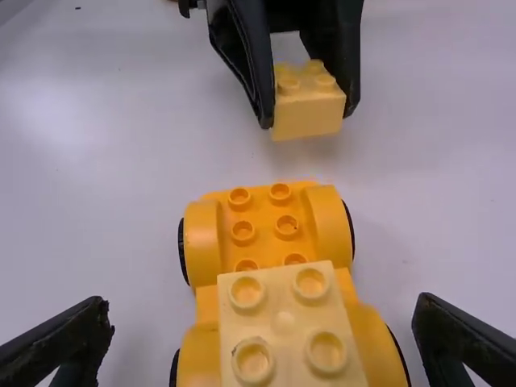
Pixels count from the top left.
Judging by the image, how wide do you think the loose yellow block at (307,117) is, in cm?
Just about 3.0 centimetres.
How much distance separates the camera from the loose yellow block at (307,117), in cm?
Its depth is about 13.8 centimetres.
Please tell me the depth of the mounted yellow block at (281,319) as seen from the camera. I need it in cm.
The camera is 7.6 centimetres from the mounted yellow block at (281,319).
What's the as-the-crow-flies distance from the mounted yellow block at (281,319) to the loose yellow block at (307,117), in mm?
~90 millimetres
